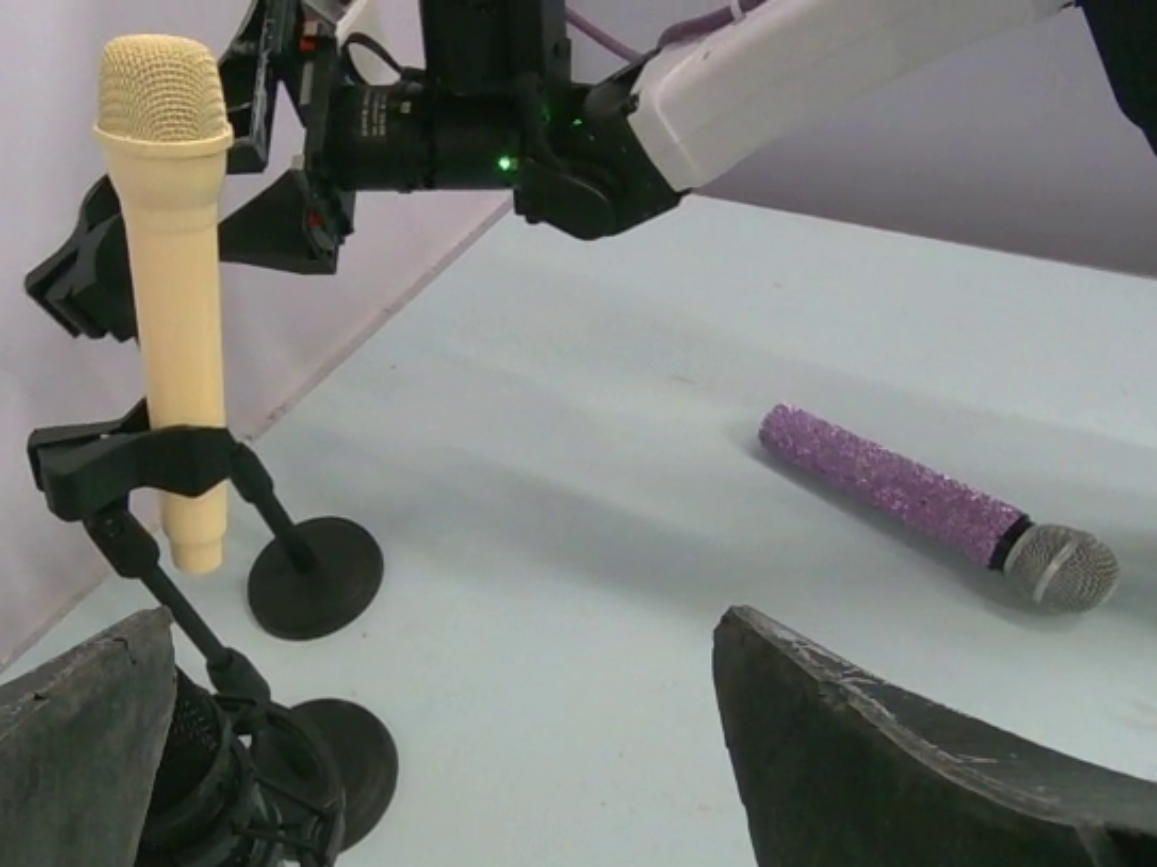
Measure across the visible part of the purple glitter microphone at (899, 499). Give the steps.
Actual span ≈ 24.1 cm
Edge pixels: (756, 437), (1110, 591)
Span in the image = sqrt((1110 - 756)^2 + (591 - 437)^2) = 386 px
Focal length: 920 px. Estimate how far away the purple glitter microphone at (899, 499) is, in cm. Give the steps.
Depth = focal length * actual span / span in the image = 920 * 24.1 / 386 = 57.4 cm
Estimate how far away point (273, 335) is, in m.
0.860
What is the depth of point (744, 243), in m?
0.864
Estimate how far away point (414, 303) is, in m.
0.932
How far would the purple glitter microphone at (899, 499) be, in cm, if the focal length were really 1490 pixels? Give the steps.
Depth = focal length * actual span / span in the image = 1490 * 24.1 / 386 = 93.0 cm
